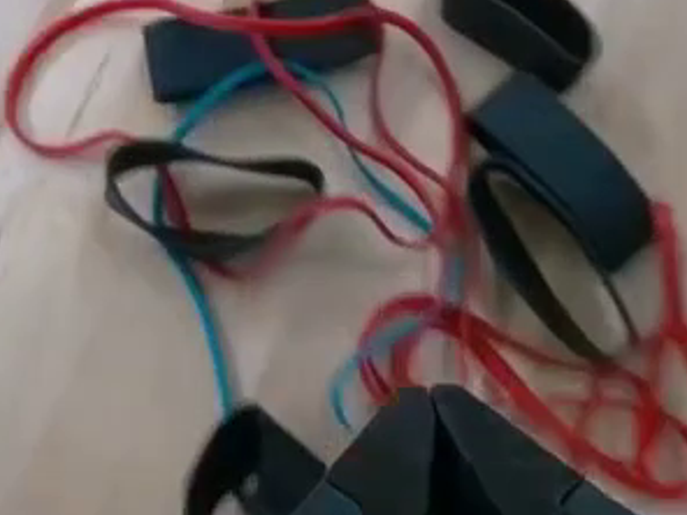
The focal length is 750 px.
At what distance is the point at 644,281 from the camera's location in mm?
192

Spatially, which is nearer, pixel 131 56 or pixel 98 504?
pixel 98 504

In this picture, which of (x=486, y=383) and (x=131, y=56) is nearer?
(x=486, y=383)

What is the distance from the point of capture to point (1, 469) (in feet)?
0.593

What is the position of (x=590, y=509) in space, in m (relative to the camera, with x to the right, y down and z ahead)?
(0.022, 0.023, 0.067)

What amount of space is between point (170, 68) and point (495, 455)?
14.5 cm

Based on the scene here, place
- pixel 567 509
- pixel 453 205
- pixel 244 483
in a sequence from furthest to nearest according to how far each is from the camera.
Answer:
pixel 453 205
pixel 244 483
pixel 567 509

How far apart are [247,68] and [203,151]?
0.077ft

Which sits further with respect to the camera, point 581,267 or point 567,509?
point 581,267

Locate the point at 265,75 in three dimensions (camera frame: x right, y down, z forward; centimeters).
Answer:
(-2.0, -4.6, 19.4)

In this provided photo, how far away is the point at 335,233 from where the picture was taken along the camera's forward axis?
194 millimetres

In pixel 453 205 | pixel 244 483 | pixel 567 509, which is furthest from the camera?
pixel 453 205

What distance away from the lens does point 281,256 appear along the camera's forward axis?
19.3cm

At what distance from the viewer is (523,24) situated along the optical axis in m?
0.190

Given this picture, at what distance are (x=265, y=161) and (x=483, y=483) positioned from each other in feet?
0.430

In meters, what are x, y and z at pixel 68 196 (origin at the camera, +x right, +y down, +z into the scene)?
(-0.071, -0.016, 0.197)

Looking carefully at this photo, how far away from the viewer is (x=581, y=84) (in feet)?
0.673

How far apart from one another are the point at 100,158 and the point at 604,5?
144 millimetres

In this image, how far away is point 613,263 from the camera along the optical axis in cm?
18.2

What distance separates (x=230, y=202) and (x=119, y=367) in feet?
0.164

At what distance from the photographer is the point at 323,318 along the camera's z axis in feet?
0.622

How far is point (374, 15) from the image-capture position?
19.6cm

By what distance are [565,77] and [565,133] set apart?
0.019 m
